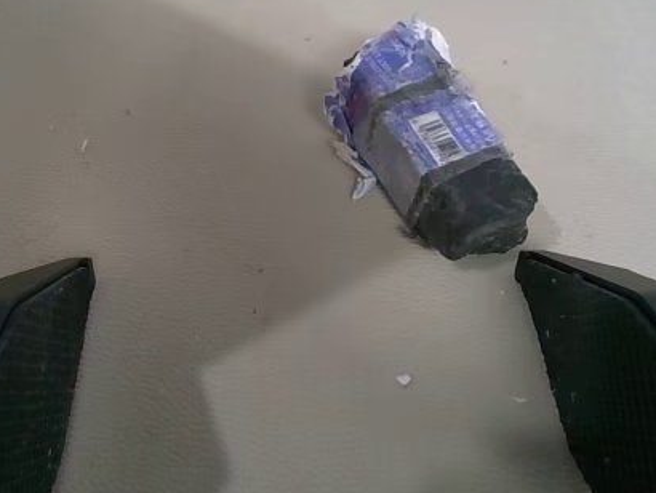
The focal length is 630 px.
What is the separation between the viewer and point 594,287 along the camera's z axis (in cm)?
8.4

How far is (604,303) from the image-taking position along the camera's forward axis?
82mm

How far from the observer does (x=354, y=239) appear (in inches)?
4.15

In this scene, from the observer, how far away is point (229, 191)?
0.107 metres

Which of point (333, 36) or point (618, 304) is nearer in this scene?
point (618, 304)

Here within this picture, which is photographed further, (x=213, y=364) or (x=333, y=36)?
(x=333, y=36)

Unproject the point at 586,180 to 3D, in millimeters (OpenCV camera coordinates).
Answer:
(45, -12, 116)

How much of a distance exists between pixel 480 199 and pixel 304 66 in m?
0.048

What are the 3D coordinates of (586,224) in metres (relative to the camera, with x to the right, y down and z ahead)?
(0.043, -0.004, 0.111)

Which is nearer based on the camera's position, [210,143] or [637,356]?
[637,356]

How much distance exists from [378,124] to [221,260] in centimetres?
3.3

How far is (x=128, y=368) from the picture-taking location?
9.1 centimetres

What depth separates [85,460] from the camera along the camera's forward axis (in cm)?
8.4

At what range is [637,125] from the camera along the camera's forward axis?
0.123 metres

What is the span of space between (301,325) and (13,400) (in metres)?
0.044

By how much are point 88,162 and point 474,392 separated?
74 mm

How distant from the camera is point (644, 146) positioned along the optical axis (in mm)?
121

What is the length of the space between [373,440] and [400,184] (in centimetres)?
3.9

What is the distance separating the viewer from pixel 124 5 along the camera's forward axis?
0.405 feet

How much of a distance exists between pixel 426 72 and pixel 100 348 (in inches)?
2.63

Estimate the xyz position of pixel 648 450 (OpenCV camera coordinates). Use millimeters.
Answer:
(36, 23, 74)
